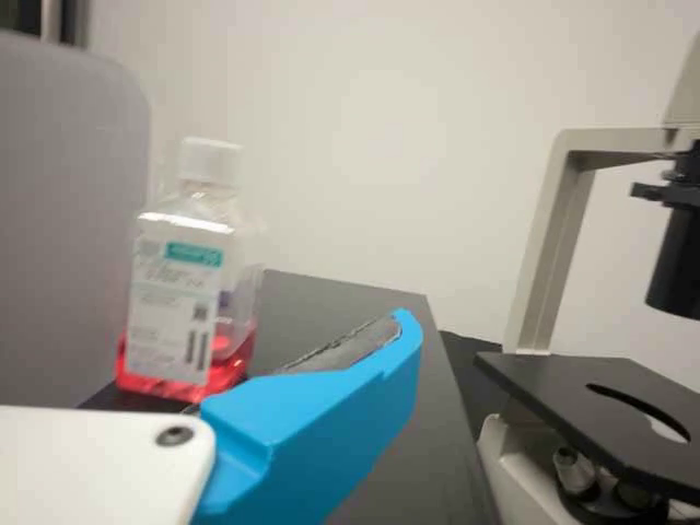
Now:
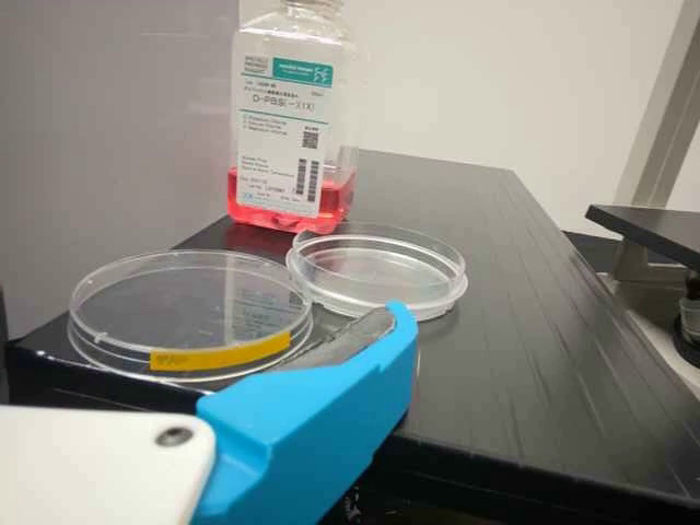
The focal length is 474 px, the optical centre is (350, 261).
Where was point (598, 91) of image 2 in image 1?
[503, 219]
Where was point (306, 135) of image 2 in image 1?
[196, 309]
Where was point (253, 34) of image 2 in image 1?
[149, 221]
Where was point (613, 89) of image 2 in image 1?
[515, 217]
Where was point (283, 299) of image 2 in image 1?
hidden
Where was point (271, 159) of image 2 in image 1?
[161, 330]
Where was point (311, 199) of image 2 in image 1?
[200, 368]
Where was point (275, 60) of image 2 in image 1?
[168, 244]
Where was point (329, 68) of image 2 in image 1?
[220, 251]
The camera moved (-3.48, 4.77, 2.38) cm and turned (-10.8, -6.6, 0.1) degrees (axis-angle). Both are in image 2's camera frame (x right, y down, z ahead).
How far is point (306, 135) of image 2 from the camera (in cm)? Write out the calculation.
Match in image 1: (196, 309)
Lens distortion: small
With the camera's turn undone = (196, 309) rotated by (10.8, 6.6, -0.1) degrees = (255, 219)
Shift in y = 219 - 135 = 84 px
Pixels from centre = 219 - 261 = -42 px
Depth = (focal length * move down - pixels from centre * move ahead) / shift = (474 * 4.77 - (-42) * 2.38) / 84 = (2260.98 - (-99.96)) / 84 = 2360.94 / 84 = 28.1 cm
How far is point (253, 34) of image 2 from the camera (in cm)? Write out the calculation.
Match in image 1: (149, 221)
Lens distortion: small
With the camera's turn undone = (149, 221) rotated by (10.8, 6.6, -0.1) degrees = (205, 132)
Shift in y = 132 - 34 = 98 px
Pixels from centre = 132 - 261 = -129 px
Depth = (focal length * move down - pixels from centre * move ahead) / shift = (474 * 4.77 - (-129) * 2.38) / 98 = (2260.98 - (-307.02)) / 98 = 2568 / 98 = 26.2 cm
